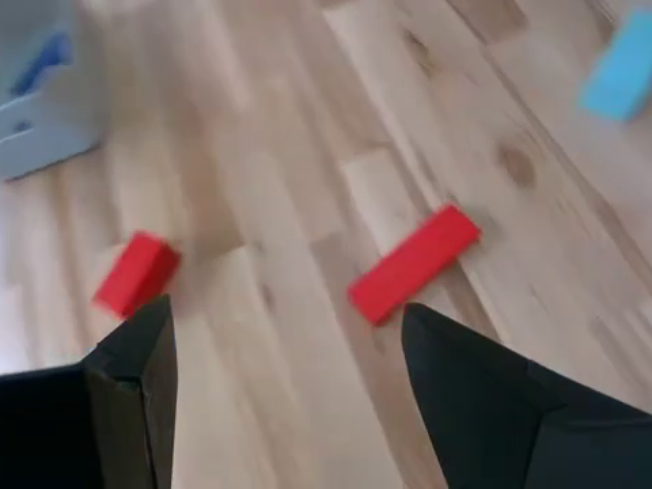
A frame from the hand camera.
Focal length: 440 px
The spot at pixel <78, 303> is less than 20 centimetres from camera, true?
No

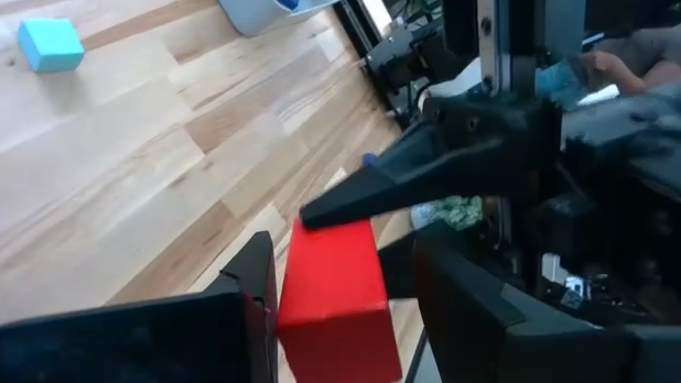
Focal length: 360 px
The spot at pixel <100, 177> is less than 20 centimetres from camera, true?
No

